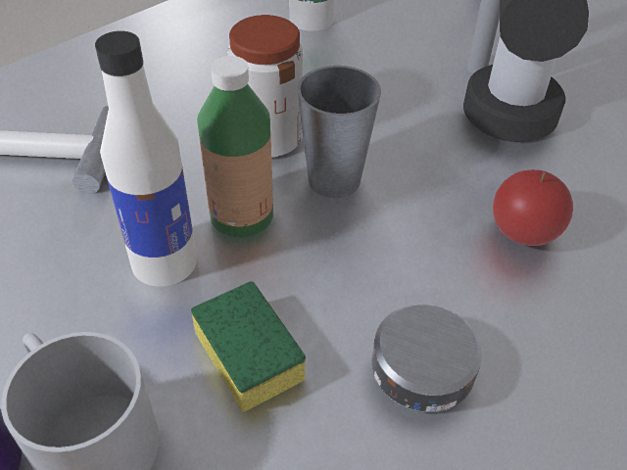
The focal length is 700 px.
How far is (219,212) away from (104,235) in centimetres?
11.5

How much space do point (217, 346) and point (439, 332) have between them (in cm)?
17.6

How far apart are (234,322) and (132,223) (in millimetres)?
116

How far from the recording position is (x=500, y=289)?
63.7cm

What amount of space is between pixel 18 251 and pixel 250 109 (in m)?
0.263

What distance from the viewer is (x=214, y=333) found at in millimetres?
557

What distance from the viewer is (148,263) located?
610mm

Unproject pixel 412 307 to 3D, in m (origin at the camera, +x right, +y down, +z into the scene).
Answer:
(0.082, 0.060, 0.578)

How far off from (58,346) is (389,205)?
34.9 cm

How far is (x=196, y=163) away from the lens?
2.441 feet

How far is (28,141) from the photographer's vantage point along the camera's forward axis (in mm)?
727

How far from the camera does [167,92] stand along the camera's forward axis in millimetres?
826

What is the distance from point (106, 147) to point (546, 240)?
39.2 centimetres

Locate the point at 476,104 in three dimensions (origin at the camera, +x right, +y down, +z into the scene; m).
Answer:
(0.179, -0.143, 0.771)

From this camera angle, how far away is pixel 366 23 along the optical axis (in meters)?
0.937

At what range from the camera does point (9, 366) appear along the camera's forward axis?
574 mm

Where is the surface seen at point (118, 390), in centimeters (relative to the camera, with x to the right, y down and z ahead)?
(-15.2, 12.0, 54.7)

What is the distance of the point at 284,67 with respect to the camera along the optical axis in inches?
26.35
